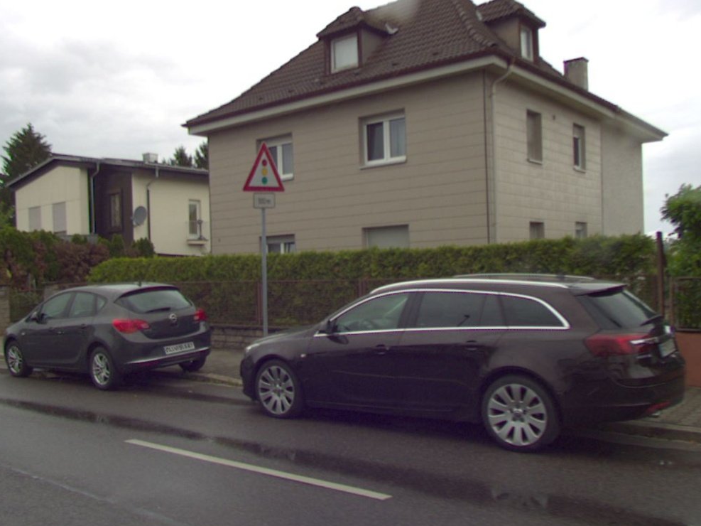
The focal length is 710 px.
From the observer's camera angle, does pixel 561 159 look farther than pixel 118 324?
Yes

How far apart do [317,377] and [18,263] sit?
17.5m

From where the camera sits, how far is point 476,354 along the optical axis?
21.2ft

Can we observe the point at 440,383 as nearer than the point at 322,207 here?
Yes

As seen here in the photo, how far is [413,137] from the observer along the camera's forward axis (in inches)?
706

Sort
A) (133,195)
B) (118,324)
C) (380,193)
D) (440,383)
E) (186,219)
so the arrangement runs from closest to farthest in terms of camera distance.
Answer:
1. (440,383)
2. (118,324)
3. (380,193)
4. (133,195)
5. (186,219)

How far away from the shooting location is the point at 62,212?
113ft

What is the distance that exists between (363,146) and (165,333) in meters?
10.3

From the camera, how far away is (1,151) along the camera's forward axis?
74.1 m

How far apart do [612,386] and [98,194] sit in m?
32.3

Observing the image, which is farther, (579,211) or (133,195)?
(133,195)

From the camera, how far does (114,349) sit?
9.67 m

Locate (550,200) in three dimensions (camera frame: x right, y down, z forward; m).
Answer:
(5.34, -1.65, 19.67)

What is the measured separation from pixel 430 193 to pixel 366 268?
5810mm

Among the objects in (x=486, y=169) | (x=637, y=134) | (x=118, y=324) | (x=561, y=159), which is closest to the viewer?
(x=118, y=324)

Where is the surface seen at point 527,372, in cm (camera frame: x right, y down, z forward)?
(157, 95, 647)

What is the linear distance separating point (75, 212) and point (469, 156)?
23.3 metres

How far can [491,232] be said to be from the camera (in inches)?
662

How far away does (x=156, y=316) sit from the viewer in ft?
32.7

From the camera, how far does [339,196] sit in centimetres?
1929

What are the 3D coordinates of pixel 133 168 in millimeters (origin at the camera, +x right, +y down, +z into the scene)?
(-10360, -4355, 33043)

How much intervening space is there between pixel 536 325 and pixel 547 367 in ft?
1.18

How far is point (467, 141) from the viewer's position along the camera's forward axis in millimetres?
17062
